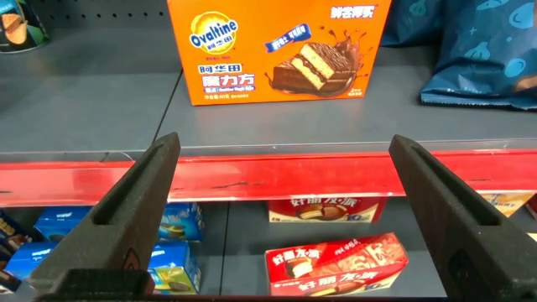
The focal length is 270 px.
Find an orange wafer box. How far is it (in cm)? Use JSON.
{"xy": [347, 267], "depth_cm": 46.8}
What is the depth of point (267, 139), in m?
0.24
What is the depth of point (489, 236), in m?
0.07
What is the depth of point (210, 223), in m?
0.65
